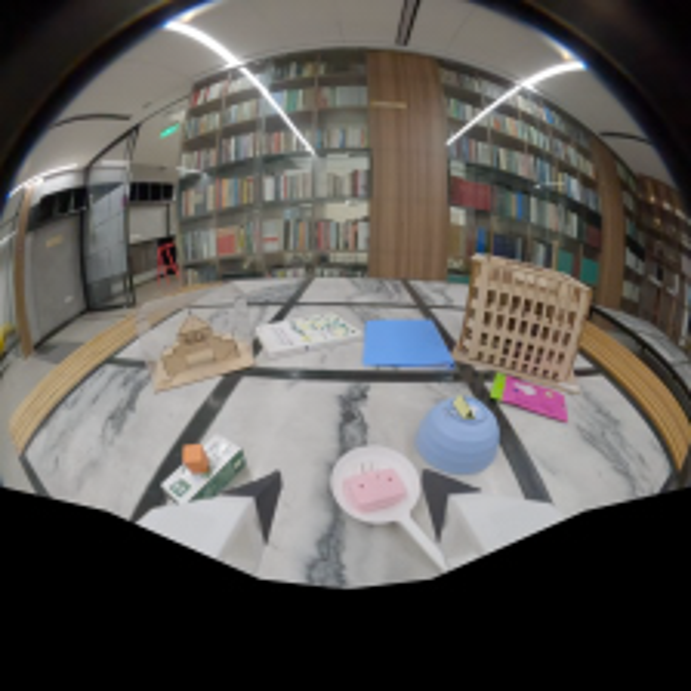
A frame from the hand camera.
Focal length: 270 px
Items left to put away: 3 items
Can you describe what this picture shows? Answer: A marble-patterned table holds wooden models, a small white pan, a blue dome-shaped object and other small items, with tall bookshelves behind it.
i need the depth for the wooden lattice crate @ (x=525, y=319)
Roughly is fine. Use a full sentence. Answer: The distance between the camera and the wooden lattice crate @ (x=525, y=319) comes out to 22 inches.
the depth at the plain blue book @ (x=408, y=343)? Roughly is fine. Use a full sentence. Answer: The distance between the lens and the plain blue book @ (x=408, y=343) is 30 inches.
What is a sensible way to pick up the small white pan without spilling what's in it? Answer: Grip it by the handle and keep it level while lifting.
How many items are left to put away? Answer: 3 items
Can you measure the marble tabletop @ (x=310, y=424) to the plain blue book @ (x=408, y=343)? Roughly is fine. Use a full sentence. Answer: The vector from the marble tabletop @ (x=310, y=424) to the plain blue book @ (x=408, y=343) has a length of 16 inches.
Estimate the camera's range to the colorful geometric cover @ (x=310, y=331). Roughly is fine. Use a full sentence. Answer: The distance between the lens and the colorful geometric cover @ (x=310, y=331) is 32 inches.
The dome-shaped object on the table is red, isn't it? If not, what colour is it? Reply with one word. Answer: Blue
